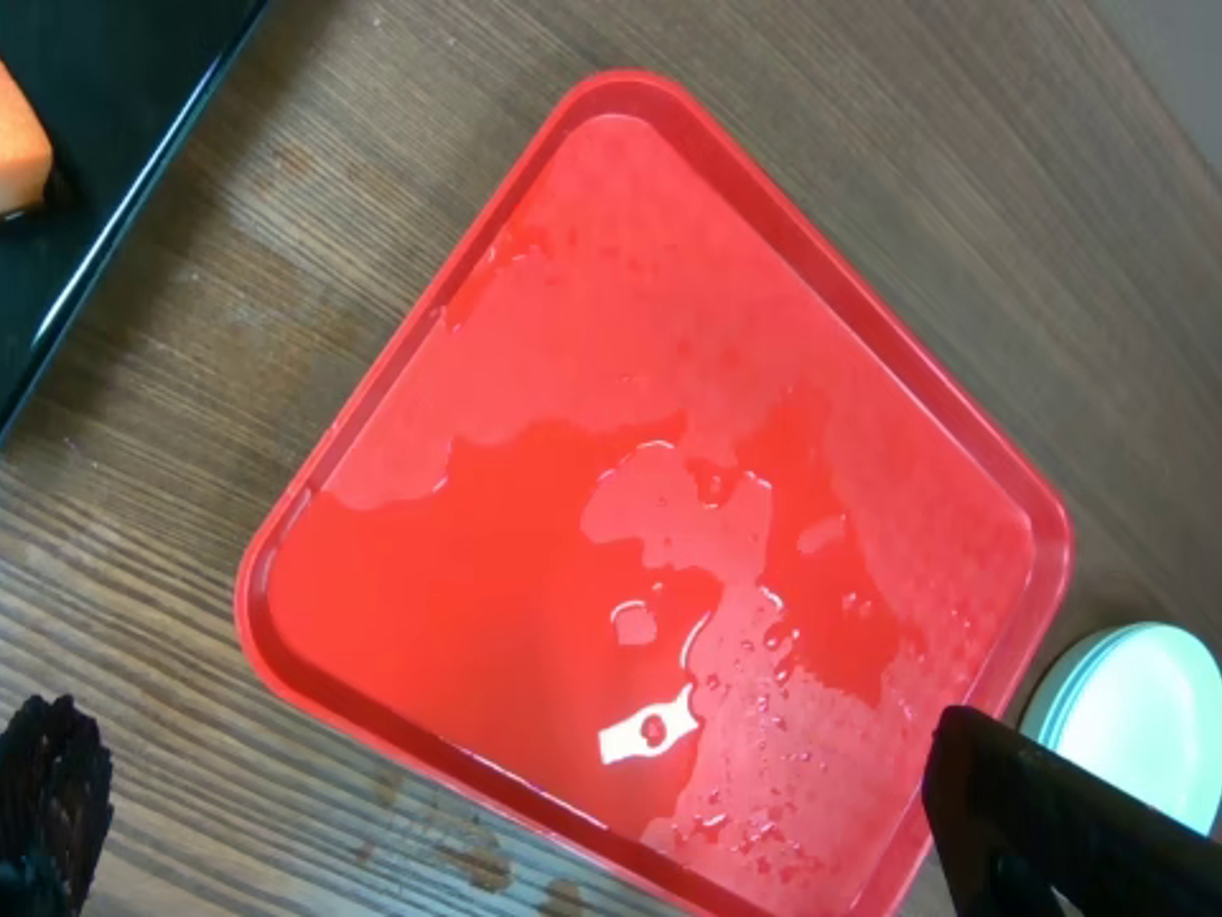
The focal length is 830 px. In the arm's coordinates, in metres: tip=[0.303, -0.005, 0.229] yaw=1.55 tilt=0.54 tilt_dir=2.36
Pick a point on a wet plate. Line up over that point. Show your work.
Wet plate: pixel (658, 546)
Where the gripper would land: (280, 506)
Gap right in the image ≈ 0.171 m
Gap up in the image ≈ -0.026 m
Image right, in the arm's axes = (cos(yaw), sin(yaw)) = (cos(1.55), sin(1.55)) = (0.021, 1.000)
Image up, in the arm's axes = (-sin(yaw), cos(yaw)) = (-1.000, 0.021)
Move = gap right × image right + gap up × image up = 0.171 × (0.021, 1.000) + (-0.026) × (-1.000, 0.021) = (0.030, 0.170) m
Goal = tip + move = (0.303, -0.005) + (0.030, 0.170) = (0.333, 0.165) m
Distance to move = √(0.030² + 0.170²) = 0.173 m
Lined up to begin with (within 0.02 m)? 0.173 ≥ 0.02, so no
